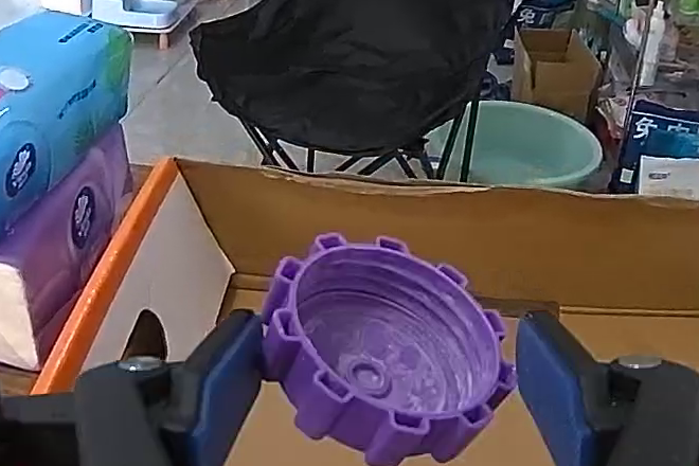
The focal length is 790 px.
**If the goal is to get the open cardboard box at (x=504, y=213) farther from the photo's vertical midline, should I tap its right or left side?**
Left.

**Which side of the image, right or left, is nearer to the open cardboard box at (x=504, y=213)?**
Right.

